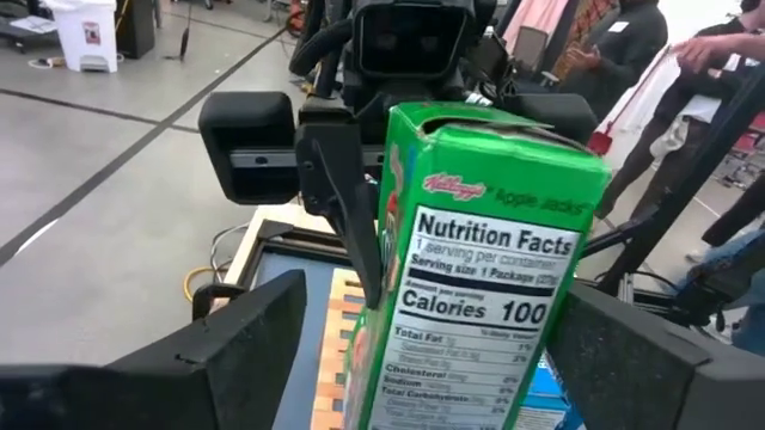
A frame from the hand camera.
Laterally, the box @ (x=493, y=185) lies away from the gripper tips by 0.5 inches right.
